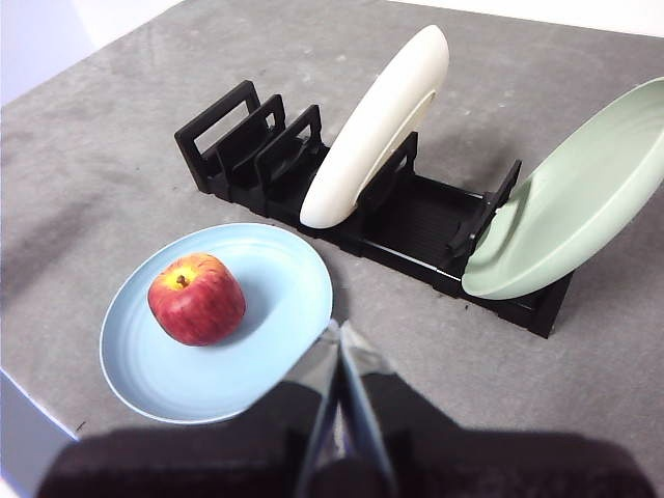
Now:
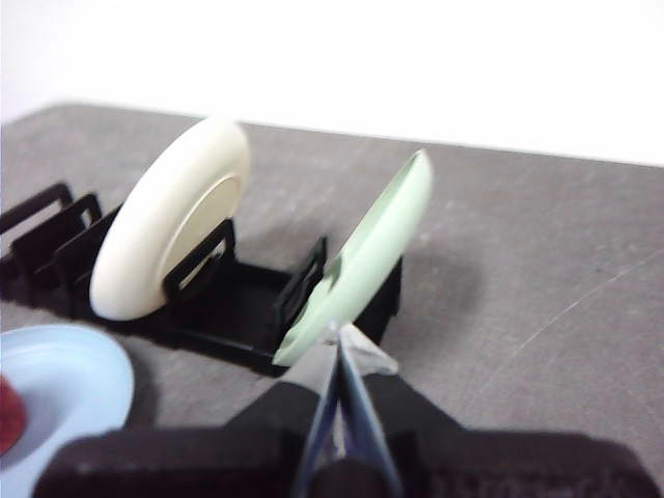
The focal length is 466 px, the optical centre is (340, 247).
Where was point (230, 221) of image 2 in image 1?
[416, 134]
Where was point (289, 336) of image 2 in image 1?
[472, 262]
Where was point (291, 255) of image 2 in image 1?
[466, 169]
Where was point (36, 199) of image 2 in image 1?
[230, 99]
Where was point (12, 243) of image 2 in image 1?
[216, 144]
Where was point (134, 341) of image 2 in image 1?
[322, 244]
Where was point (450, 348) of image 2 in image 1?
[647, 292]
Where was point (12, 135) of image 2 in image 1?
[183, 17]
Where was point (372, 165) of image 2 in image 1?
[560, 62]
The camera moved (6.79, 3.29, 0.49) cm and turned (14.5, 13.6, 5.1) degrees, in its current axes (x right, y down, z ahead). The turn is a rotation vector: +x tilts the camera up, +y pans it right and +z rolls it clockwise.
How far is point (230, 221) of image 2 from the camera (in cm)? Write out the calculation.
In image 1: (416, 134)
Lens distortion: small
Without the rotation = (416, 134) rotated by (-14.5, -13.6, -5.1) degrees = (299, 254)
Shift in x = 299 - 230 = 69 px
Pixels from centre = 299 - 340 = -41 px
Depth = (focal length · move right - pixels from centre · move ahead) / shift = (466 · 6.79 - (-41) · 0.49) / 69 = (3164.14 - (-20.09)) / 69 = 3184.23 / 69 = 46.1 cm
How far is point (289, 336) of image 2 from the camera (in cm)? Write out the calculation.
In image 1: (472, 262)
Lens distortion: small
Without the rotation = (472, 262) rotated by (-14.5, -13.6, -5.1) degrees = (366, 374)
Shift in x = 366 - 289 = 77 px
Pixels from centre = 366 - 340 = 26 px
Depth = (focal length · move right - pixels from centre · move ahead) / shift = (466 · 6.79 - 26 · 0.49) / 77 = (3164.14 - 12.74) / 77 = 3151.4 / 77 = 40.9 cm
